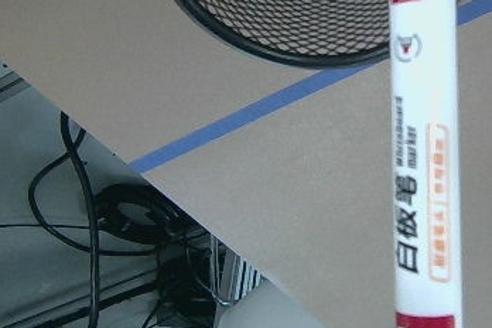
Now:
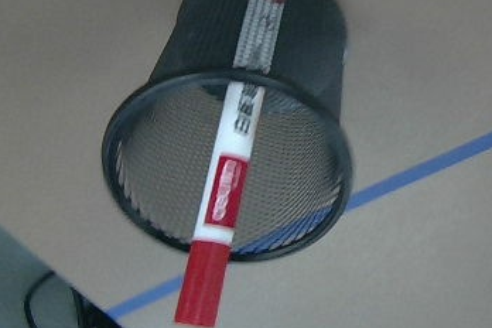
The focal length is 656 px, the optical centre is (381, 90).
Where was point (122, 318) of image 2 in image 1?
[151, 173]
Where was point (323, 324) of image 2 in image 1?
[378, 181]
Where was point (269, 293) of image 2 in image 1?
[320, 144]
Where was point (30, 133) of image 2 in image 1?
out of view
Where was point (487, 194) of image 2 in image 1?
out of view
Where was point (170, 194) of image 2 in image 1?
out of view
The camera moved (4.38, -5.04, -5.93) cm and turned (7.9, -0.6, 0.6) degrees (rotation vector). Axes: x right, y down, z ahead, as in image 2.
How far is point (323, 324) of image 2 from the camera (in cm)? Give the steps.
Same point in image 1: (378, 181)
Lens distortion: small
Without the rotation = (378, 181) rotated by (-7.9, 0.6, -0.6) degrees = (386, 276)
Shift in x = 386 - 323 = 63 px
Pixels from centre = 386 - 381 = 5 px
Depth = (focal length * move right - pixels from centre * move ahead) / shift = (656 * 4.38 - 5 * (-5.93)) / 63 = (2873.28 - (-29.65)) / 63 = 2902.93 / 63 = 46.1 cm
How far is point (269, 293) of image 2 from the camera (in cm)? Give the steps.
Same point in image 1: (320, 144)
Lens distortion: small
Without the rotation = (320, 144) rotated by (-7.9, 0.6, -0.6) degrees = (327, 237)
Shift in x = 327 - 269 = 58 px
Pixels from centre = 327 - 381 = -54 px
Depth = (focal length * move right - pixels from centre * move ahead) / shift = (656 * 4.38 - (-54) * (-5.93)) / 58 = (2873.28 - 320.22) / 58 = 2553.06 / 58 = 44.0 cm
